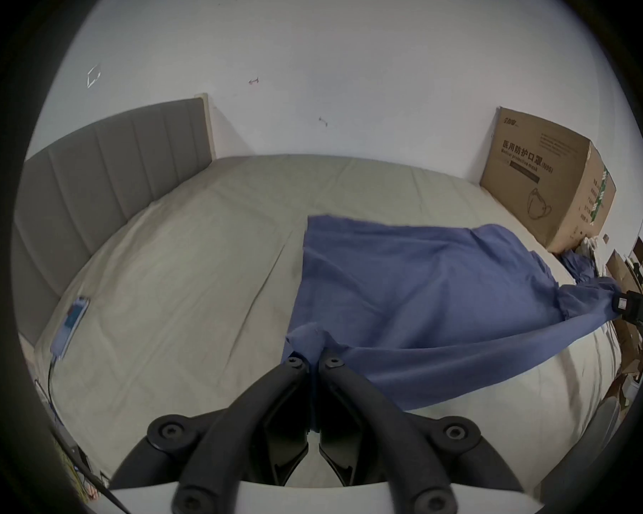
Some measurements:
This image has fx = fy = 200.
Checking: how far is the spot at pixel <211, 328> from my camera right now in centimetres? Use a full sentence. Answer: The depth at the spot at pixel <211, 328> is 22.5 cm.
Checking: how far is the spot at pixel <457, 261> from my camera right now in centimetres? Use a full sentence. Answer: The depth at the spot at pixel <457, 261> is 32.3 cm.
Checking: how far is the spot at pixel <188, 184> from my camera right now in centimetres? Use a full sentence. Answer: The depth at the spot at pixel <188, 184> is 62.3 cm.
Checking: how far is the spot at pixel <216, 391> from my camera right now in centimetres? Use a full sentence. Answer: The depth at the spot at pixel <216, 391> is 16.6 cm.
Checking: how far is the spot at pixel <399, 125> from my camera right now in centimetres? Use a full sentence. Answer: The depth at the spot at pixel <399, 125> is 79.7 cm.
Checking: how far is the spot at pixel <211, 210> from my camera right now in centimetres? Use a full sentence. Answer: The depth at the spot at pixel <211, 210> is 45.6 cm.
Find the depth of the spot at pixel <326, 127>. Give it in centimetres. Use a full sentence. Answer: The depth of the spot at pixel <326, 127> is 84.1 cm.
